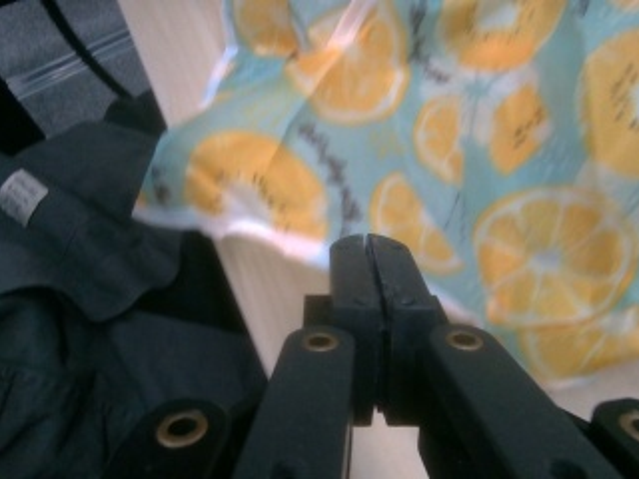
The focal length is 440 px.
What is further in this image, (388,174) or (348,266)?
(388,174)

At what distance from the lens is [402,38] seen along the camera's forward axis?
0.656 ft

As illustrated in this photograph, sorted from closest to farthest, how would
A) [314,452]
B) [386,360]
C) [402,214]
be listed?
[314,452], [386,360], [402,214]

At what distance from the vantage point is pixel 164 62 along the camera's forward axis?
0.23 meters

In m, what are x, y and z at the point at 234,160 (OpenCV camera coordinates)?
(-0.037, -0.034, 0.188)

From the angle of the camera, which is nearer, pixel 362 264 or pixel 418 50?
pixel 362 264

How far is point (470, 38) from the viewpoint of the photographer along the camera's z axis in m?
0.20

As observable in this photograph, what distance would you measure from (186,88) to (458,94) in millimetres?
135

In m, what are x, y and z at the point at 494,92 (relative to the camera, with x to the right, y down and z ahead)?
(0.077, -0.064, 0.189)

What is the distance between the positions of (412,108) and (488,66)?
3.9cm

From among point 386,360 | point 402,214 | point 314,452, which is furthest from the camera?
point 402,214

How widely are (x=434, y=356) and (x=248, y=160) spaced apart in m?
0.14

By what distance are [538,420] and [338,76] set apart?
0.18 metres

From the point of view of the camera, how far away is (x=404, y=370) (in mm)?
76

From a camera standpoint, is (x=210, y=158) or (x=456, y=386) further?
(x=210, y=158)

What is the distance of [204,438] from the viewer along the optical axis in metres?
0.05

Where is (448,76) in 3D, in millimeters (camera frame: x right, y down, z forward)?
(59, -74, 196)

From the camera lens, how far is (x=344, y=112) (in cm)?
19.5

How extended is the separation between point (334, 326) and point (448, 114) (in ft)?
0.47

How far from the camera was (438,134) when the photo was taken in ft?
0.62

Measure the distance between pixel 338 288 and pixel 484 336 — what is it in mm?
28

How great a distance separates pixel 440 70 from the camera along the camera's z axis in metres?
0.20

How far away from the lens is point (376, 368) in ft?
0.25
